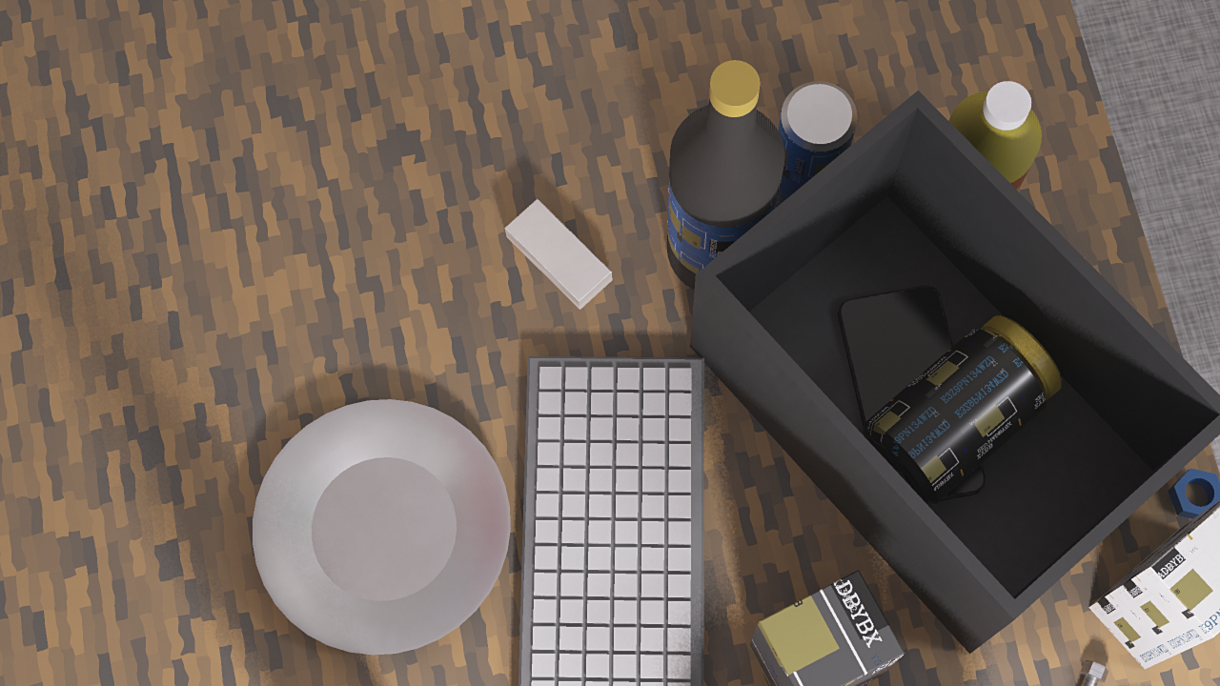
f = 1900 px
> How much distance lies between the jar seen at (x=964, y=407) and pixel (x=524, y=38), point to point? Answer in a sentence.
The distance from the jar seen at (x=964, y=407) to pixel (x=524, y=38) is 0.46 m.
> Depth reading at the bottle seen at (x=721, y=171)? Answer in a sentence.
From where the picture was taken, the bottle seen at (x=721, y=171) is about 1.22 m away.
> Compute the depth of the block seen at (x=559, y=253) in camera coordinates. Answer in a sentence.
The depth at the block seen at (x=559, y=253) is 1.41 m.
